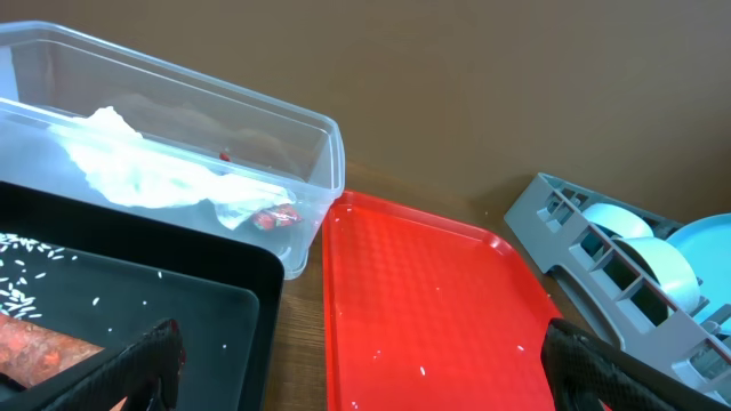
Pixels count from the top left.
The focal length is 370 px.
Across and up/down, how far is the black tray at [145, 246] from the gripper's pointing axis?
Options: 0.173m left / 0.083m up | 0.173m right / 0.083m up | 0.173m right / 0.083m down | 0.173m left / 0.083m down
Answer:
0.173m left / 0.083m down
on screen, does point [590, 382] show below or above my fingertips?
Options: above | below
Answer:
below
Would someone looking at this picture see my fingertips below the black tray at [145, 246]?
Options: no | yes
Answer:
yes
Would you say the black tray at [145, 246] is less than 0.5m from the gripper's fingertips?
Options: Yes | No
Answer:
Yes
